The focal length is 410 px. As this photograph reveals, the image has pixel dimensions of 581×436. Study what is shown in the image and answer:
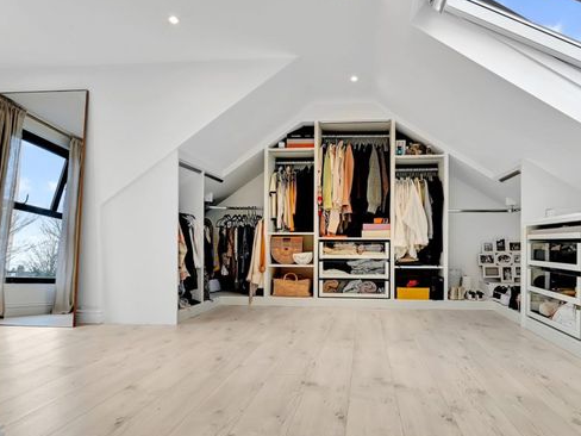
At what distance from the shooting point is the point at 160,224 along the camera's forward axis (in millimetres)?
3686

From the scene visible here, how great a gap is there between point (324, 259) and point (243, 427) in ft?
10.2

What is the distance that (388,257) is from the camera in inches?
177

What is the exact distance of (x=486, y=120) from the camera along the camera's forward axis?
331 cm

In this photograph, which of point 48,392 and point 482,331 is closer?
point 48,392

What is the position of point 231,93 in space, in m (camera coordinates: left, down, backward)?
(0.49, -1.07, -3.62)

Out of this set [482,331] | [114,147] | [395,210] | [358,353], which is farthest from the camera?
[395,210]

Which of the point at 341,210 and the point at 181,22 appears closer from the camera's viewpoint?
the point at 181,22

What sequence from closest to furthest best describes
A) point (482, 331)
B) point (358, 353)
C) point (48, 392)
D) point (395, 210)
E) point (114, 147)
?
1. point (48, 392)
2. point (358, 353)
3. point (482, 331)
4. point (114, 147)
5. point (395, 210)

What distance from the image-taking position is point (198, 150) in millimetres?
3979

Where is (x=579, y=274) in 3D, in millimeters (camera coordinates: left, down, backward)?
(-1859, 365, -2471)

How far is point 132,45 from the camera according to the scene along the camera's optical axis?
11.1ft

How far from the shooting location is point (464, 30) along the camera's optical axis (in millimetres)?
2608

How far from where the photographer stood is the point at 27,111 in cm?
379

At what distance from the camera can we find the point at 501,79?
8.53 feet

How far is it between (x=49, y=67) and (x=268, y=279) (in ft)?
9.40

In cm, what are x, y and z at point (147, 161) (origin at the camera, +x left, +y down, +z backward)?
(122, -49, -370)

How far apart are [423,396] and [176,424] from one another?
1059 mm

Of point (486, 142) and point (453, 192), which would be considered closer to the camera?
point (486, 142)

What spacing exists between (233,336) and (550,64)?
283cm

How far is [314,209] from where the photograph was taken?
4683 millimetres

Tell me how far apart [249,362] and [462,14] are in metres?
2.51

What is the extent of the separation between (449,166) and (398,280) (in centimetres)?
145
